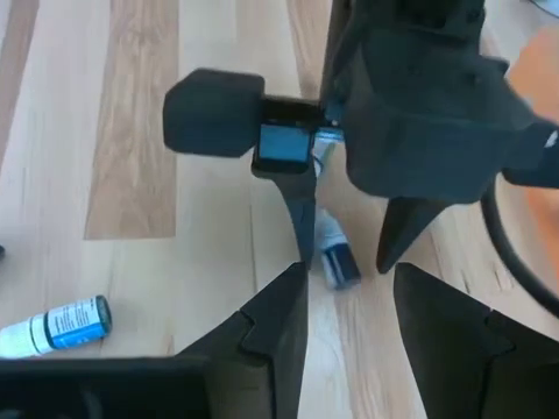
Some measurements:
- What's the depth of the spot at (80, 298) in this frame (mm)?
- Roughly 198 mm
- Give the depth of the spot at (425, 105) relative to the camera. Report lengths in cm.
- Roughly 10.4 cm
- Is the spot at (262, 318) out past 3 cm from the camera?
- Yes
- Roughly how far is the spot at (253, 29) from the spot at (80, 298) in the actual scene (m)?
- Roughly 0.232 m
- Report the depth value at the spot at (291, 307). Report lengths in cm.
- Roughly 7.6 cm
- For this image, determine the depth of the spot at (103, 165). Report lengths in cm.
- Roughly 23.2 cm
